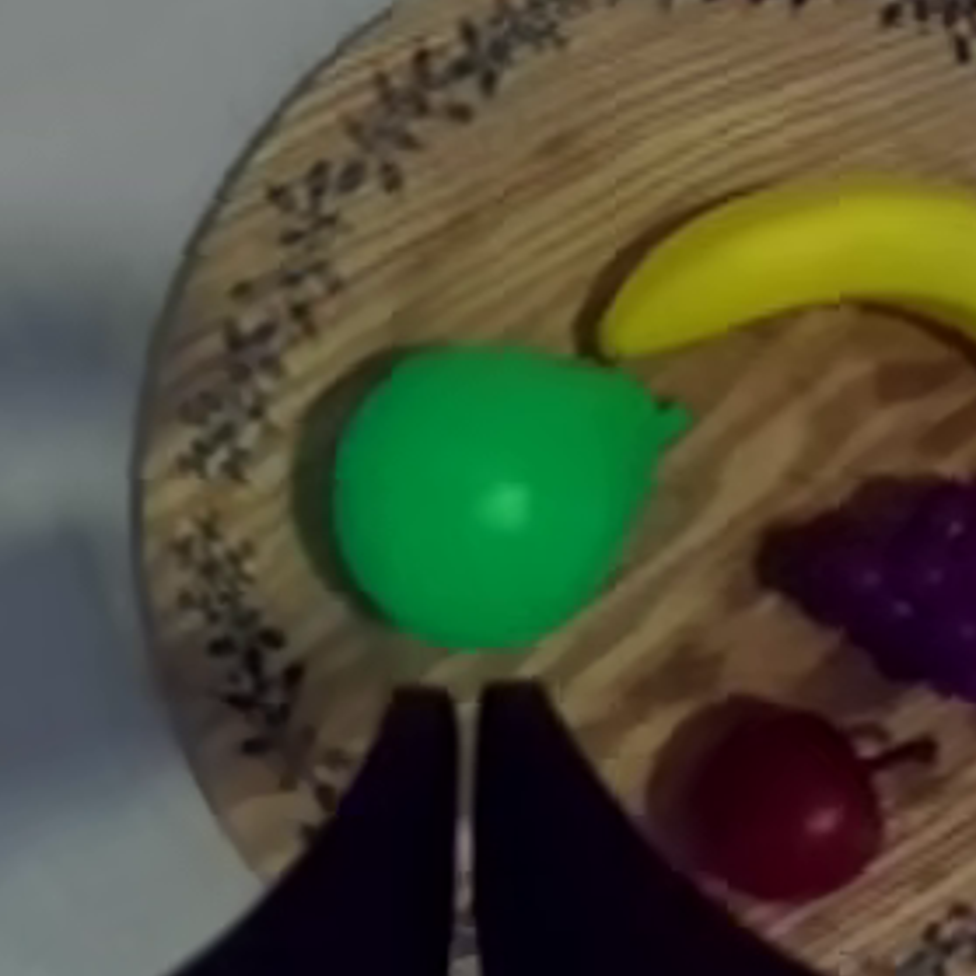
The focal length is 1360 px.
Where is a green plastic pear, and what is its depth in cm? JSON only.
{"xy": [501, 449], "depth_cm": 28.9}
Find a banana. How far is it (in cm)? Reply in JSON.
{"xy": [918, 246], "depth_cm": 32.3}
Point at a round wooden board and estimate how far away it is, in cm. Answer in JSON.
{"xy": [687, 57], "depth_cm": 34.5}
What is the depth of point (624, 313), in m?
0.329
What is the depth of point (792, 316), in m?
0.358
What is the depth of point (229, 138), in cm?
33.8
